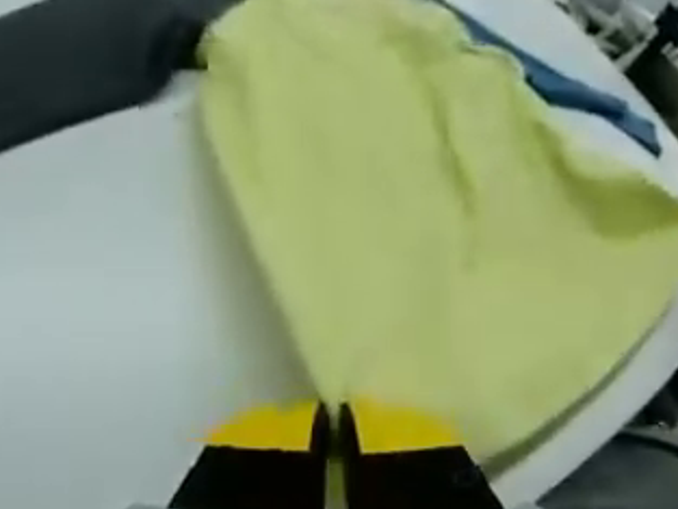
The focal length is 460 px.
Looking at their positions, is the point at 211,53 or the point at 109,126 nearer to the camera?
the point at 109,126

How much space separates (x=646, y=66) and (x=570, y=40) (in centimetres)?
32.9

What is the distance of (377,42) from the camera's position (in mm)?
295

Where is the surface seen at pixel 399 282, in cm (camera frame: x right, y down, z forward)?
(2.6, 1.2, 19.4)

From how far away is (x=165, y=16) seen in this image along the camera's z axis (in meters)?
0.254

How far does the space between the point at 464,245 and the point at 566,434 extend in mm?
114

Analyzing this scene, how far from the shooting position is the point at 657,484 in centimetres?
16.7

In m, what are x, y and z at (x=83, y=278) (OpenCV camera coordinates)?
(-0.098, 0.011, 0.159)

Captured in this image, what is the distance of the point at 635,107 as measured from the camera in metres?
0.538

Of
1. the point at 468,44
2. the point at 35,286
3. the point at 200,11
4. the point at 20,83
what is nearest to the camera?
the point at 35,286

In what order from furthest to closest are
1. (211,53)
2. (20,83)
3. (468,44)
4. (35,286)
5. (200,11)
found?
1. (468,44)
2. (200,11)
3. (211,53)
4. (20,83)
5. (35,286)

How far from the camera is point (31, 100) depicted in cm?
18.5

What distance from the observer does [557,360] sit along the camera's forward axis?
207 mm

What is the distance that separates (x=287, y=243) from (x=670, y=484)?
0.221 m

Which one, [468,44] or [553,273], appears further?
[468,44]

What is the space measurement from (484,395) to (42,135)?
23.2cm

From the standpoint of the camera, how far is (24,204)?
0.162 metres

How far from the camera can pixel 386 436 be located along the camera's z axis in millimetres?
97

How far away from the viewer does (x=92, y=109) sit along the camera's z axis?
0.649 ft

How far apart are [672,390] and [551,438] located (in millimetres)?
936

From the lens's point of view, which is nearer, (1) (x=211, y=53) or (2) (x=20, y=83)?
(2) (x=20, y=83)

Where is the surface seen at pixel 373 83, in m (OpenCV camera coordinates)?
(0.022, -0.104, 0.268)

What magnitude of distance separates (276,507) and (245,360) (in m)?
0.098
